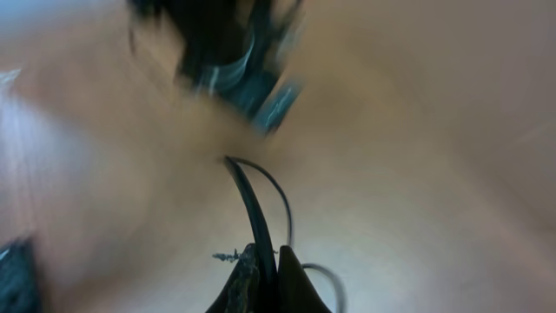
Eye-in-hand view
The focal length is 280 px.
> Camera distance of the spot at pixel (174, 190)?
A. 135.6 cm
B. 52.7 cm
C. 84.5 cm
B. 52.7 cm
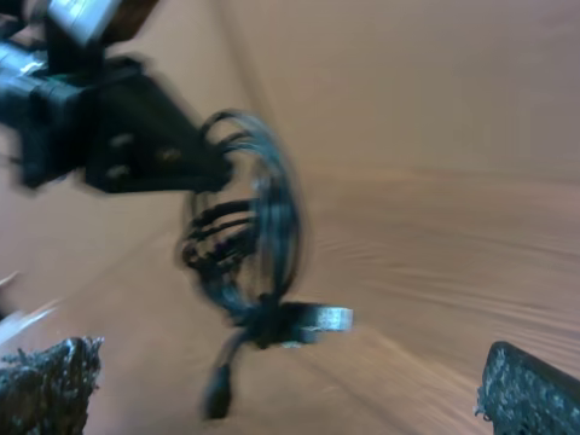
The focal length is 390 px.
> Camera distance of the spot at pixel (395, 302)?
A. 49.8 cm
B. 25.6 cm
A. 49.8 cm
